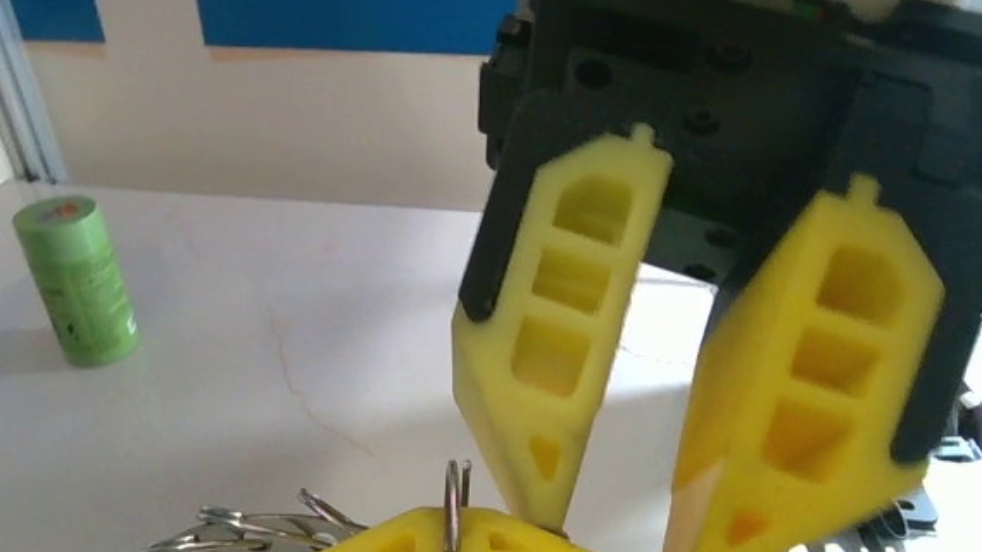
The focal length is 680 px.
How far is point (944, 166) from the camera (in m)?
0.096
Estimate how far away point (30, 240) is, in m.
0.407
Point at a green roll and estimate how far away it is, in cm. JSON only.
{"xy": [59, 230], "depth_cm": 40.4}
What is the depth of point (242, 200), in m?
0.673
